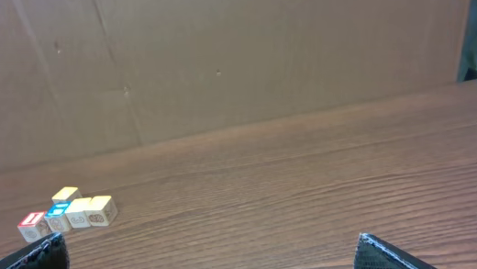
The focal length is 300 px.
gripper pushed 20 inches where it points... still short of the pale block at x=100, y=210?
no
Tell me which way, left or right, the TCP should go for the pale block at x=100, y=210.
left
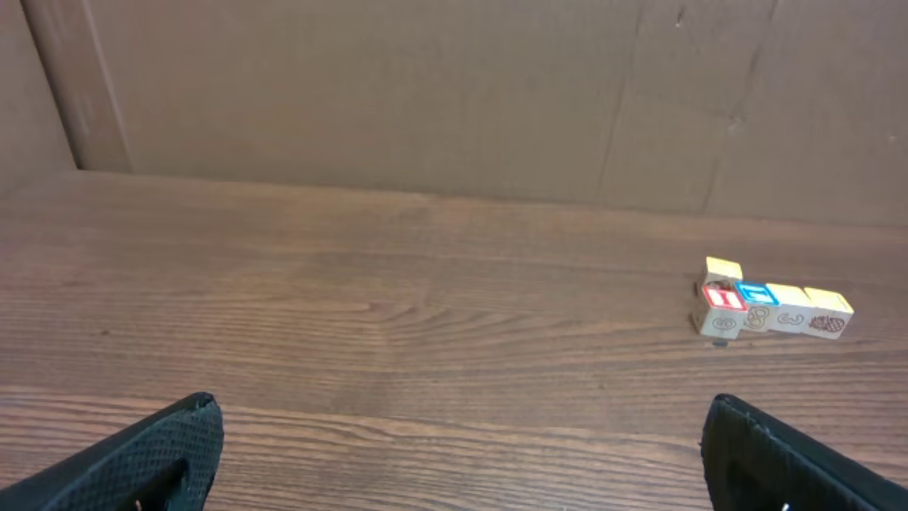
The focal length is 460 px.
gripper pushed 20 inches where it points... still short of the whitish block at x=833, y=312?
no
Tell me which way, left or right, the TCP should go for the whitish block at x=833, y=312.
right
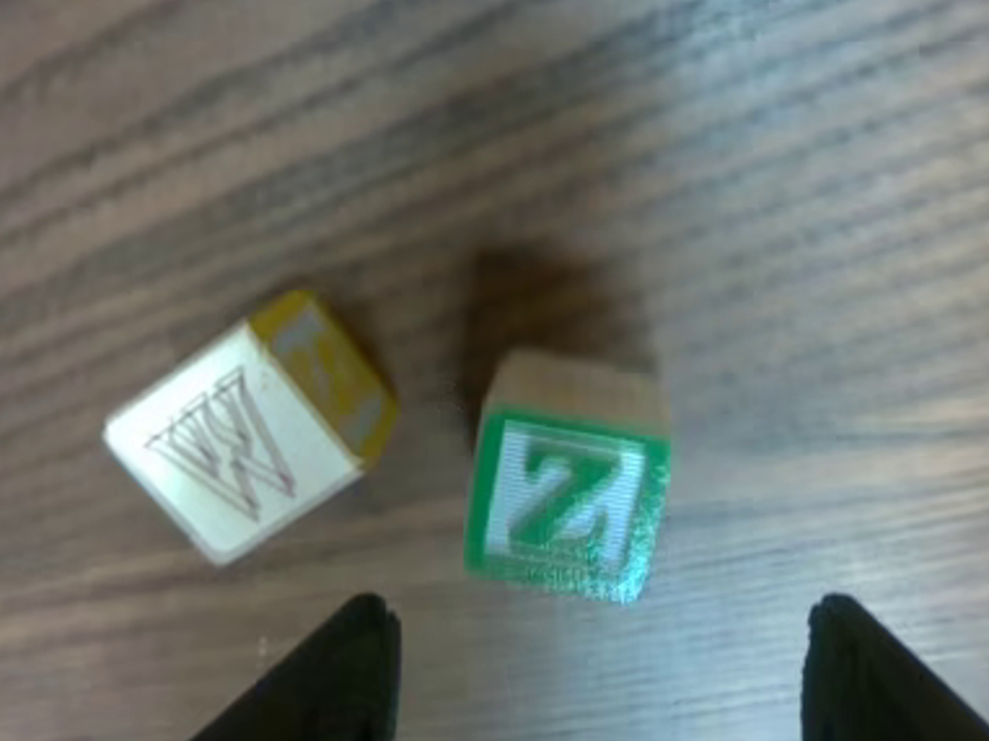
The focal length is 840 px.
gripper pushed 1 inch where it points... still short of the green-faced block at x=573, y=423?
yes
